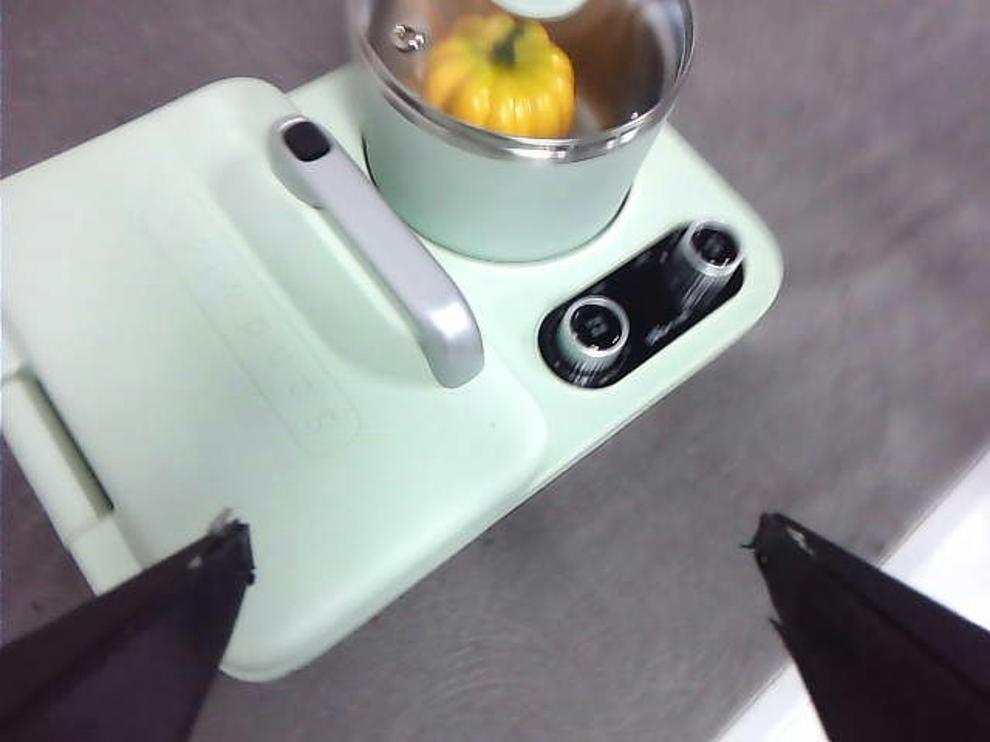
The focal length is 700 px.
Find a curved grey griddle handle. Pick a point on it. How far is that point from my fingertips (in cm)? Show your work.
Where the fingertips would meet: pixel (512, 540), depth ≈ 12.3 cm
Curved grey griddle handle: pixel (379, 248), depth ≈ 29.0 cm
Forward = object depth - fingertip depth = 29.0 - 12.3 = 16.7 cm
Right of the fingertips ≈ -5.3 cm
Down from the fingertips ≈ -8.1 cm
Straight-line distance = sqrt(forward^2 + right^2 + down^2) = sqrt(16.7^2 + (-5.3)^2 + (-8.1)^2) = 19.3 cm
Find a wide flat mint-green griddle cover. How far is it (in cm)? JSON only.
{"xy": [232, 356], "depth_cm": 30.5}
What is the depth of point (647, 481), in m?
0.395
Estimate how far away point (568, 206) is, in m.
0.331
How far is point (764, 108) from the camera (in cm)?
52.0
